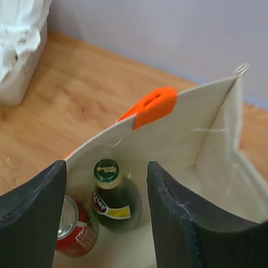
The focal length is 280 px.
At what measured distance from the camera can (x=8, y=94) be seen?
0.486 metres

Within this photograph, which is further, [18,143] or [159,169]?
[18,143]

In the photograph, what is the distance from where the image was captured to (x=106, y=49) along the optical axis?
0.605m

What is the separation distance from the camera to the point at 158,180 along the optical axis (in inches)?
4.50

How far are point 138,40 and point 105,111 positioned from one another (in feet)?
0.505

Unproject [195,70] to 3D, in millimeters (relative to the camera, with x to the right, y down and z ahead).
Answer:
(115, -120, 531)

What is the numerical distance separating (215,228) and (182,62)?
1.634 feet

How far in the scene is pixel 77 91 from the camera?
1.809 ft

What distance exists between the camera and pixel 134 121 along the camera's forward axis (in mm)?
255

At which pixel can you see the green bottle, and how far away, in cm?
(109,192), 29.4 cm

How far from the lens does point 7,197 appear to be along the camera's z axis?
9.2 centimetres

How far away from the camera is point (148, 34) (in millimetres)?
513

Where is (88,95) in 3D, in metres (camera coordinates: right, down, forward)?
(-0.091, -0.076, 0.545)

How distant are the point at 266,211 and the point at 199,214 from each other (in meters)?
0.153

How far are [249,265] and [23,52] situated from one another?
1.568 ft

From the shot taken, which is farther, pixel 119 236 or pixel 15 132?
pixel 15 132

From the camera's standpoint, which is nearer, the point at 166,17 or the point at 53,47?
the point at 166,17

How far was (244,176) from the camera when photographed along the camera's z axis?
8.82 inches
